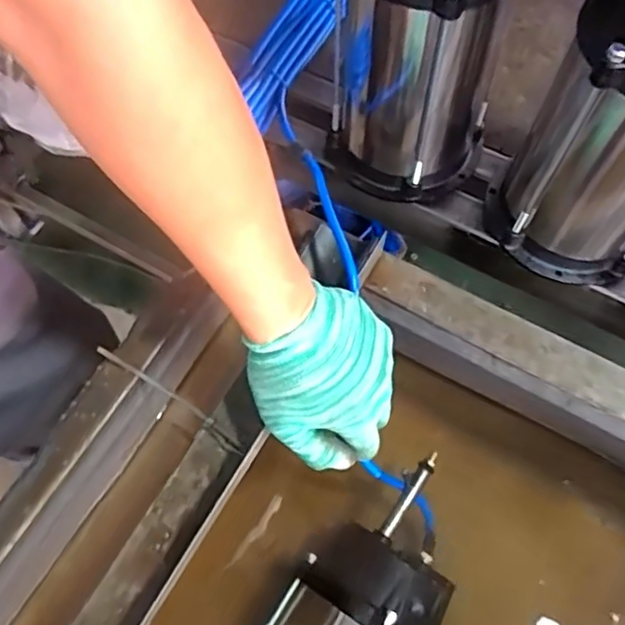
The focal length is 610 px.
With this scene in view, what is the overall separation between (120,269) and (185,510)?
106.3 centimetres

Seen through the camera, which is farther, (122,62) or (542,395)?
(542,395)

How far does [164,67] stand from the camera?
25.1 centimetres

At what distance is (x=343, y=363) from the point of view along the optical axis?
1.383 feet

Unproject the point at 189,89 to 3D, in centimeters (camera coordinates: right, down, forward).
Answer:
(-5.3, -9.5, 26.4)

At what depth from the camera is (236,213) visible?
0.328m

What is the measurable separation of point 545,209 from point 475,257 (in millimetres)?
83

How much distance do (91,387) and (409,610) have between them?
0.321m

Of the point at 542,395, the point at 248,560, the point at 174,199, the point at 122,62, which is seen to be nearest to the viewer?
the point at 122,62

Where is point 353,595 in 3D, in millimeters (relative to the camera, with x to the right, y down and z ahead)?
(34, 238, 510)

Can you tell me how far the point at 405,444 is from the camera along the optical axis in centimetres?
63.7

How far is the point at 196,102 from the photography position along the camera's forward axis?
27.1cm

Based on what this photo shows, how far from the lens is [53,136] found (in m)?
1.252

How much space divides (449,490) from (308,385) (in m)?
0.287

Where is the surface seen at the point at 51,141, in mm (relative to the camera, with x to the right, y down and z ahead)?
(-535, -349, 1260)

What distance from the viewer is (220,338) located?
0.597 metres

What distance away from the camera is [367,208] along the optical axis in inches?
24.13

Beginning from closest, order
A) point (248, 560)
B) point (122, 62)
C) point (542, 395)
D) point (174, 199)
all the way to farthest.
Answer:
point (122, 62), point (174, 199), point (542, 395), point (248, 560)

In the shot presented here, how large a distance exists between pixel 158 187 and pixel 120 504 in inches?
15.54

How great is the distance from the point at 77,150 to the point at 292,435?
1126mm

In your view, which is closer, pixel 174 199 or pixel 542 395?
pixel 174 199

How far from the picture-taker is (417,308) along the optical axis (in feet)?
1.708
